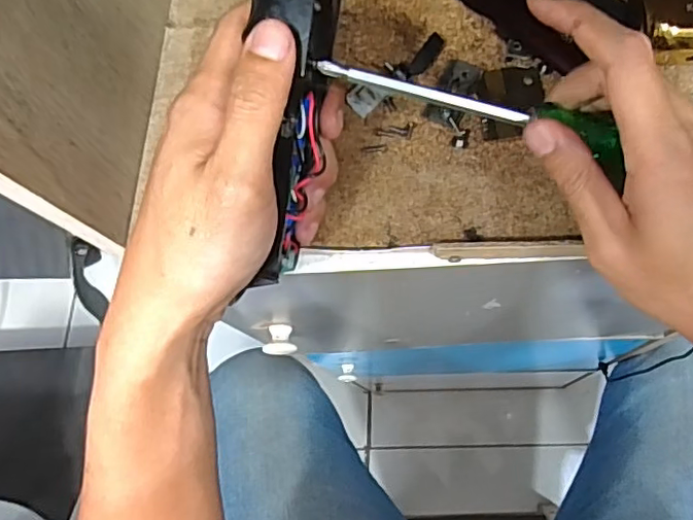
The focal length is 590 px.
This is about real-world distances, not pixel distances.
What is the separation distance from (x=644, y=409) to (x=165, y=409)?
0.500 meters

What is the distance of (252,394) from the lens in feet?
2.240

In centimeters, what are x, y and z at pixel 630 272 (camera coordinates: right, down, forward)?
(12.3, 0.5, 23.5)

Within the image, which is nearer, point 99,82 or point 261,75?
point 261,75

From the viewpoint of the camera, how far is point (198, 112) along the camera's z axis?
0.251m

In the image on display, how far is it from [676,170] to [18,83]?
256 millimetres

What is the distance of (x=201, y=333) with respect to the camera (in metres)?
0.283

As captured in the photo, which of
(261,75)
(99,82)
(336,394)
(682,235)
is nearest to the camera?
(682,235)

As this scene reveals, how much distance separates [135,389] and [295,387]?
0.436 metres

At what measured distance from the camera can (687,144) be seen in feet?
0.677

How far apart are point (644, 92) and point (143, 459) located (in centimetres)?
26.7

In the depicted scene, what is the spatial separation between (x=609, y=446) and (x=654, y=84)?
482 millimetres

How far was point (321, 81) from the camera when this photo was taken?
0.272 meters

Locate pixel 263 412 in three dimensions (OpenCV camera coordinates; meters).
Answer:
(-0.081, 0.162, 0.664)

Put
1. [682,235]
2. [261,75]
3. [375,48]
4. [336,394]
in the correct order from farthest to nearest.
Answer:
1. [336,394]
2. [375,48]
3. [261,75]
4. [682,235]

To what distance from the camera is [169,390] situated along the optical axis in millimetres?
285

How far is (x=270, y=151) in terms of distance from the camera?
247 mm

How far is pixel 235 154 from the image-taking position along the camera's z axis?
0.240 m

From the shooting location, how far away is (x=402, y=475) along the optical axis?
1107 mm

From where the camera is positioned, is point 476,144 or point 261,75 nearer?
point 261,75

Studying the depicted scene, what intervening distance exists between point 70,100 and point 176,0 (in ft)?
0.399

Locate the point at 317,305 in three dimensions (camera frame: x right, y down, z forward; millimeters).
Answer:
(-27, 51, 694)

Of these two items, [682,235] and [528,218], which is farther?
[528,218]
